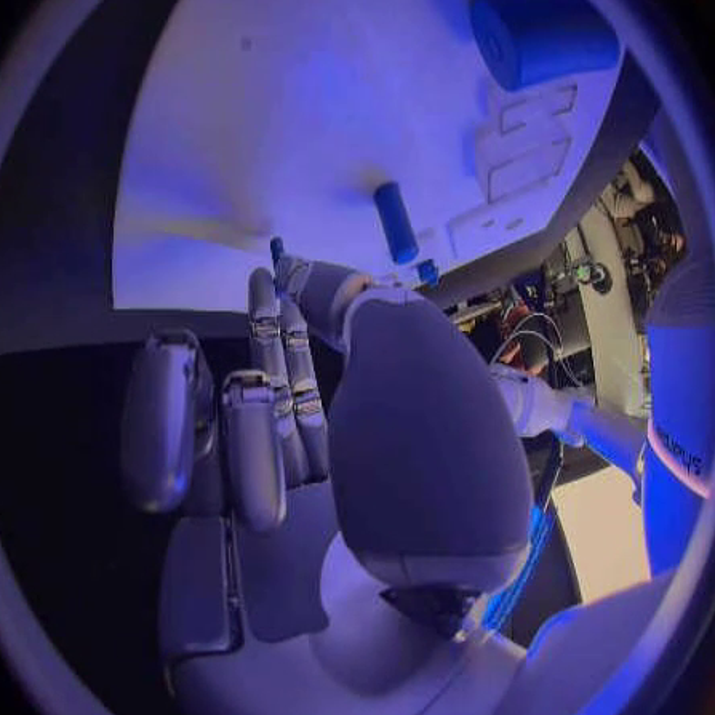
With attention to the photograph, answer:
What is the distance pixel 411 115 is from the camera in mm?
80

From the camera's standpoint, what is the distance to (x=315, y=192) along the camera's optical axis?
0.364 ft

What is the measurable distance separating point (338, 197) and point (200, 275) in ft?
0.380

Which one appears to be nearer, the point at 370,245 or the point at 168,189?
the point at 168,189

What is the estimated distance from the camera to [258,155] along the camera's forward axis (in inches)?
2.96

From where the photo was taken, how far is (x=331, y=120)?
0.073m

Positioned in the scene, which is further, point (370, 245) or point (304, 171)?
point (370, 245)

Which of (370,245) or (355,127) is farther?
(370,245)

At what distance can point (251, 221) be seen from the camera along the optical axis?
11.2cm

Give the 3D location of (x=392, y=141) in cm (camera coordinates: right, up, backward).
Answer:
(2.0, 9.2, -9.2)

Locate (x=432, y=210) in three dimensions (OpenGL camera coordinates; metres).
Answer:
(0.065, 0.100, -0.163)

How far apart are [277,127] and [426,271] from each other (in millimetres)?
214

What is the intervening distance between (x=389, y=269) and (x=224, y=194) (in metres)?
0.199

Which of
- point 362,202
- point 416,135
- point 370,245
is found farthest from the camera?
point 370,245

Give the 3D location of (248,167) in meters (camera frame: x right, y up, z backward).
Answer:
(-0.050, 0.072, -0.078)

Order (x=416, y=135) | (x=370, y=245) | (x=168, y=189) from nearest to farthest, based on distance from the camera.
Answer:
(x=168, y=189) < (x=416, y=135) < (x=370, y=245)

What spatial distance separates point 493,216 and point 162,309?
340mm

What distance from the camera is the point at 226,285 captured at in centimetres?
16.8

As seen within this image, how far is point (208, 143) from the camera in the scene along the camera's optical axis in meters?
0.058

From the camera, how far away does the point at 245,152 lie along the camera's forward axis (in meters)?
0.070

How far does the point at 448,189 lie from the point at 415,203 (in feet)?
0.096

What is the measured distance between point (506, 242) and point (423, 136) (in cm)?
26.1

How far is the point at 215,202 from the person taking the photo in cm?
8.6
